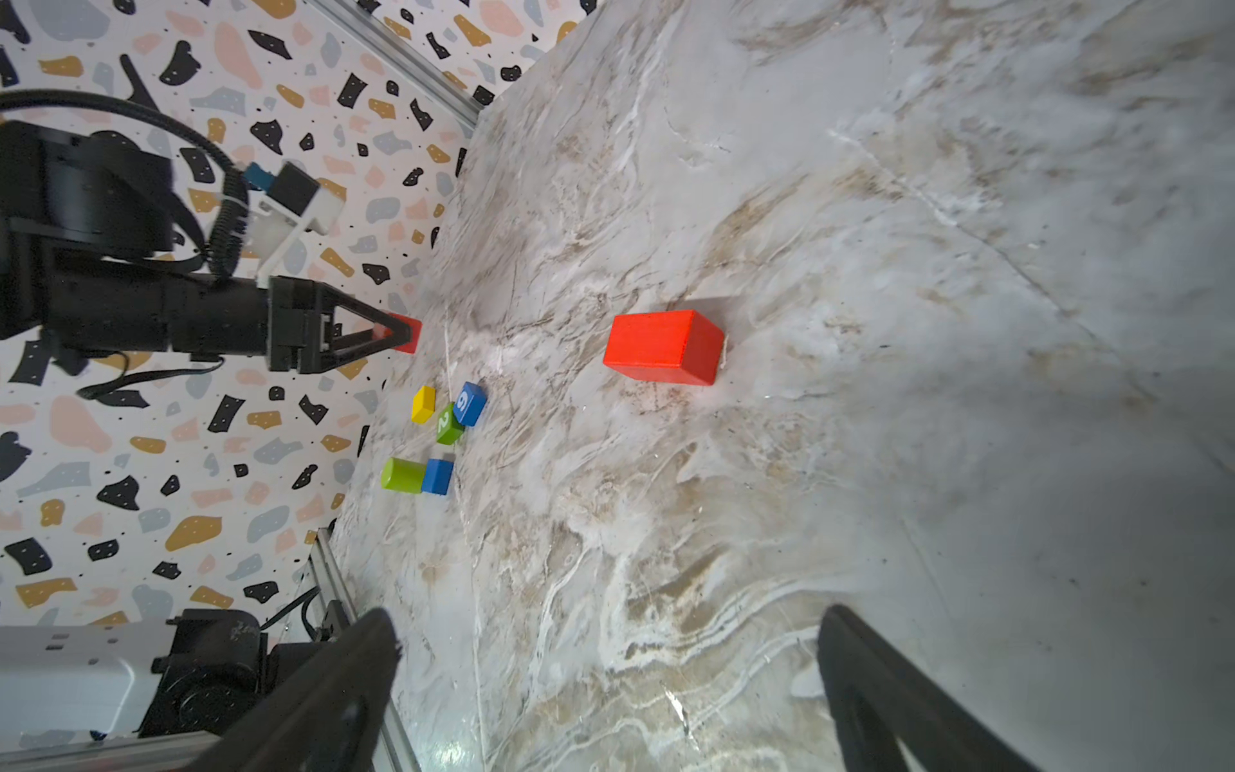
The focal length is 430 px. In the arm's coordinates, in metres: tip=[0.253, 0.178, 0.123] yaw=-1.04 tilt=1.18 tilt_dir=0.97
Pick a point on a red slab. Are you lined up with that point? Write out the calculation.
Red slab: at (666, 347)
Spot straight below the gripper: (812, 636)
Offset right in the image ≈ -0.029 m
Offset up in the image ≈ 0.120 m
Image right, in the arm's axes = (cos(yaw), sin(yaw)) = (cos(-1.04), sin(-1.04)) = (0.506, -0.862)
Image up, in the arm's axes = (-sin(yaw), cos(yaw)) = (0.862, 0.506)
Move = offset right × image right + offset up × image up = -0.029 × (0.506, -0.862) + 0.120 × (0.862, 0.506) = (0.089, 0.086) m
Target = tip + move = (0.253, 0.178) + (0.089, 0.086) = (0.342, 0.264) m
Distance to move = √(0.089² + 0.086²) = 0.124 m
Lined up (within 0.02 m)? 0.124 ≥ 0.02, so no
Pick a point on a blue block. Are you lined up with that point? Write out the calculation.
Blue block: at (469, 403)
Spot straight below the gripper: (812, 636)
Offset right in the image ≈ -0.268 m
Offset up in the image ≈ 0.184 m
Image right, in the arm's axes = (cos(yaw), sin(yaw)) = (cos(-1.04), sin(-1.04)) = (0.506, -0.862)
Image up, in the arm's axes = (-sin(yaw), cos(yaw)) = (0.862, 0.506)
Move = offset right × image right + offset up × image up = -0.268 × (0.506, -0.862) + 0.184 × (0.862, 0.506) = (0.023, 0.324) m
Target = tip + move = (0.253, 0.178) + (0.023, 0.324) = (0.276, 0.502) m
Distance to move = √(0.023² + 0.324²) = 0.325 m
Lined up (within 0.02 m)? 0.325 ≥ 0.02, so no
